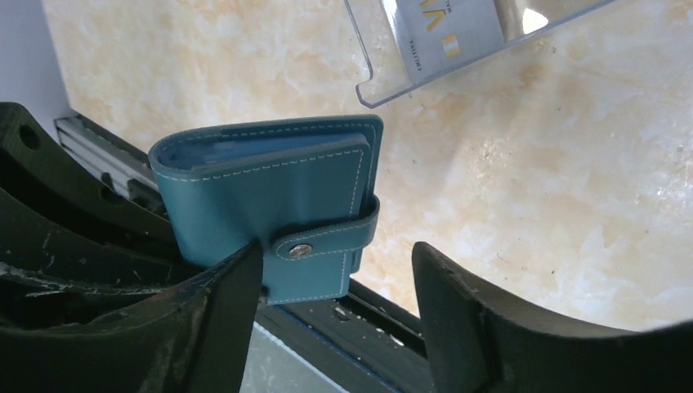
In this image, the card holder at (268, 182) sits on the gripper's left.
